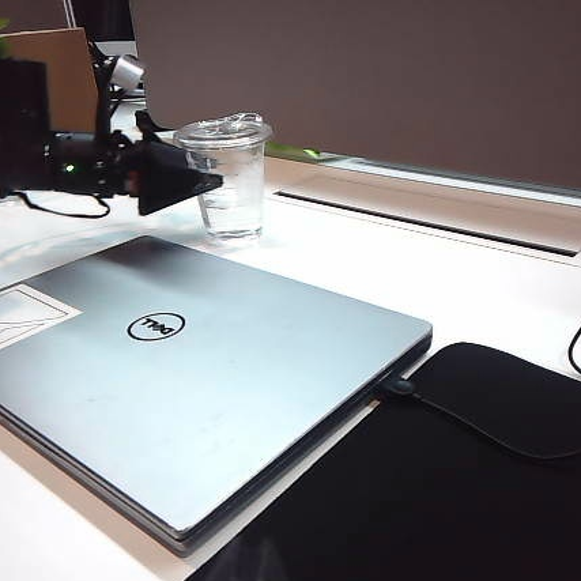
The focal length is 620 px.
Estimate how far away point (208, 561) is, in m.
0.273
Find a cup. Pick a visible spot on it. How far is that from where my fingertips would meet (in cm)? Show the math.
Where the fingertips would meet: at (253, 565), depth ≈ 9.6 cm
Cup: at (230, 183), depth ≈ 59.2 cm
Ahead = object depth - fingertip depth = 59.2 - 9.6 = 49.6 cm
Right of the fingertips ≈ -6.8 cm
Down from the fingertips ≈ -17.3 cm
Distance = √(ahead² + right² + down²) = √(49.6² + (-6.8)² + (-17.3)²) = 53.0 cm
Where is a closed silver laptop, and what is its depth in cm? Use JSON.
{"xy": [169, 368], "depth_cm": 39.0}
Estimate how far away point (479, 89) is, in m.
0.671
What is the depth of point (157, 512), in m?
0.287
